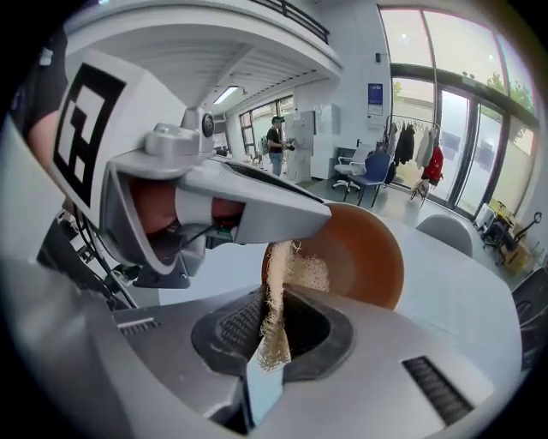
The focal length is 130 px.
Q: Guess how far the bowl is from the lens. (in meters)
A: 0.11
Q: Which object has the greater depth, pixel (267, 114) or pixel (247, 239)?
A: pixel (267, 114)
